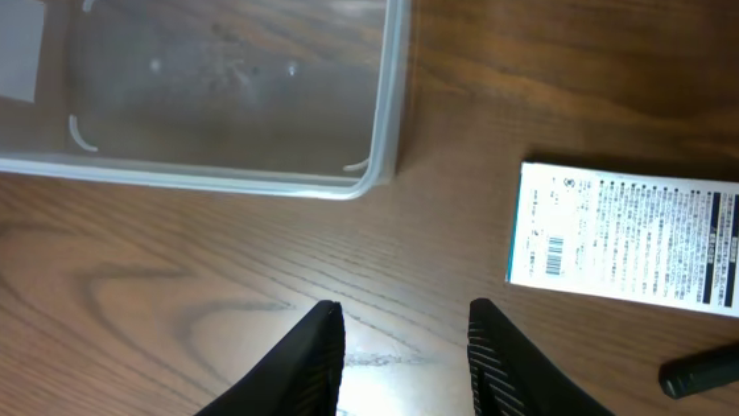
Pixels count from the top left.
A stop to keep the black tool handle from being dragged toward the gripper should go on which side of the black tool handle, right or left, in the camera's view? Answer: left
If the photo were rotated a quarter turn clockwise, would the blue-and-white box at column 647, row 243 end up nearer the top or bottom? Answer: bottom
